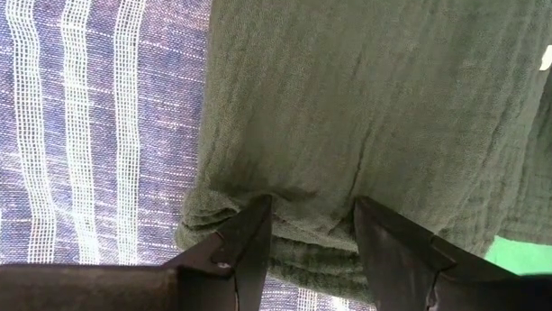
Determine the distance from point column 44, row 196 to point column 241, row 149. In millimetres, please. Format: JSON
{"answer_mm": 77}

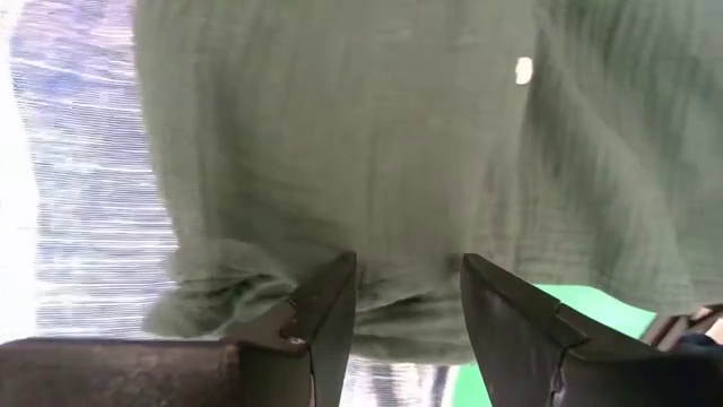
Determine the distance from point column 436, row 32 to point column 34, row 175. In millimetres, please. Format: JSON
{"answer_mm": 122}

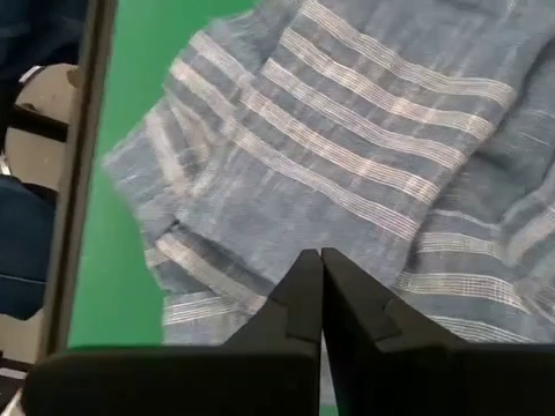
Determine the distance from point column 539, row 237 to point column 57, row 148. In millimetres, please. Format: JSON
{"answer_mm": 1123}

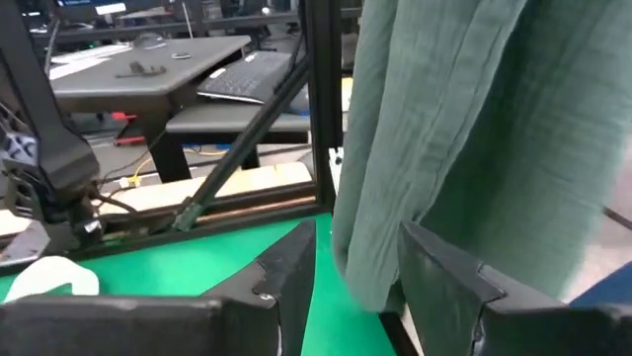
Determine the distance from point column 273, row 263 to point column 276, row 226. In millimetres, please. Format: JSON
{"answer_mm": 402}

